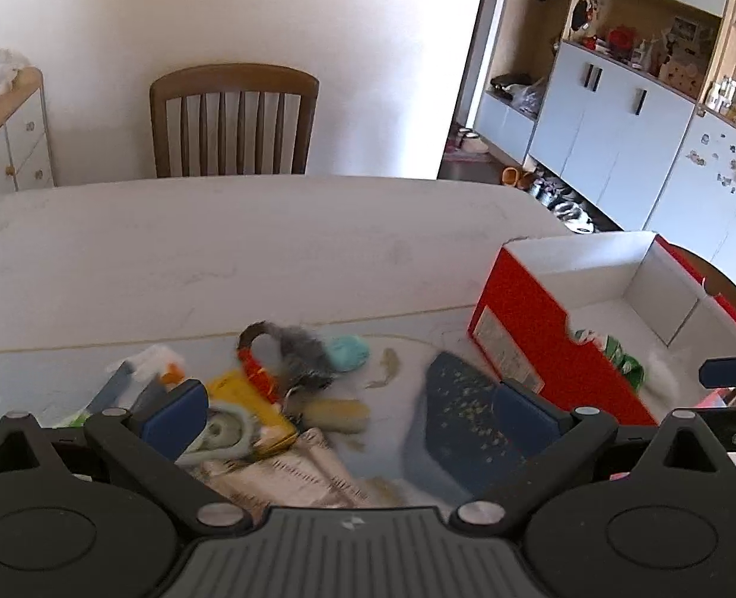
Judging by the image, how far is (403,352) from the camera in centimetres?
40.8

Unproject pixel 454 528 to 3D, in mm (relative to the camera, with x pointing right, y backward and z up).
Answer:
(14, -61, -35)

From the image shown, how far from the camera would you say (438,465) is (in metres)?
0.324

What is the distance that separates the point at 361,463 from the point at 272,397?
0.270 feet

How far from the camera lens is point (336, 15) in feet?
3.410

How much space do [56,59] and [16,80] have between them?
122 mm

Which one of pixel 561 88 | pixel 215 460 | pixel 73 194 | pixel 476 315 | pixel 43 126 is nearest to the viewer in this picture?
pixel 215 460

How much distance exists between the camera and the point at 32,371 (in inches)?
11.66

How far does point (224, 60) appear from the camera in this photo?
1026 mm

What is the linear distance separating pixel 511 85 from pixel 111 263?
2.908 meters

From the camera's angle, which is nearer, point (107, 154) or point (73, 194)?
point (73, 194)

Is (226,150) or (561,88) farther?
(561,88)

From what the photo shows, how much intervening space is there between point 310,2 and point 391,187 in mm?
742

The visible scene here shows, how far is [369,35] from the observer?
1.108 m

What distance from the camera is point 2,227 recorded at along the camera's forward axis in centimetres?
43.1

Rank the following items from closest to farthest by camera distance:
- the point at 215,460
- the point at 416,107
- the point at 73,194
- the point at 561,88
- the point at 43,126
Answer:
the point at 215,460 → the point at 73,194 → the point at 43,126 → the point at 416,107 → the point at 561,88

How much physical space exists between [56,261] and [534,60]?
312.4 cm

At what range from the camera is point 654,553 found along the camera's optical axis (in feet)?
0.154

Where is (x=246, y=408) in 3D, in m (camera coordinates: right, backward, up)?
(-0.085, -0.301, -0.078)

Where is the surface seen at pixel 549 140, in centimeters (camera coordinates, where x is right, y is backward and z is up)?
(108.4, -235.5, 91.6)

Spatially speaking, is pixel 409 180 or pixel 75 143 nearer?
pixel 409 180

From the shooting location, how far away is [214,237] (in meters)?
0.473

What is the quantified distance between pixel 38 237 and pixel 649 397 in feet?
2.351
